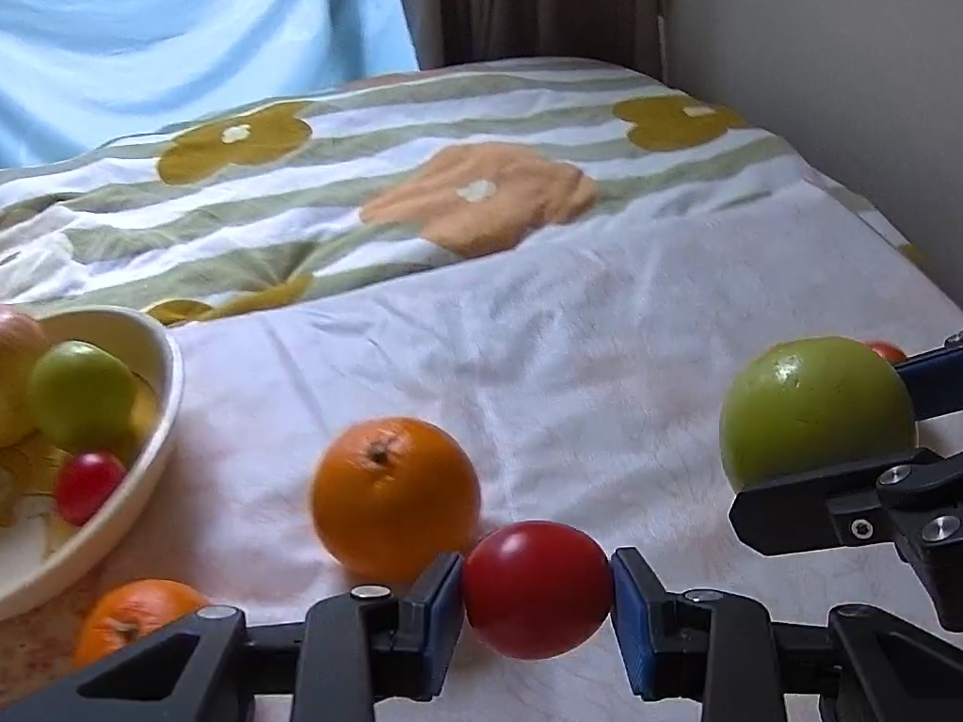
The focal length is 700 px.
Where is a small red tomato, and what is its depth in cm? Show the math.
Pixel: (535, 585)
Endpoints: (526, 521), (548, 657)
Apparent size = √((548 − 526)² + (657 − 521)²) = 138 px
True size ≈ 2.9 cm
Distance = focal length × true size ÷ apparent size = 700 × 2.9 ÷ 138 = 14.7 cm
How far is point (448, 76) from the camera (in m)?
1.124
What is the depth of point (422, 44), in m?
1.364
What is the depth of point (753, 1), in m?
1.061
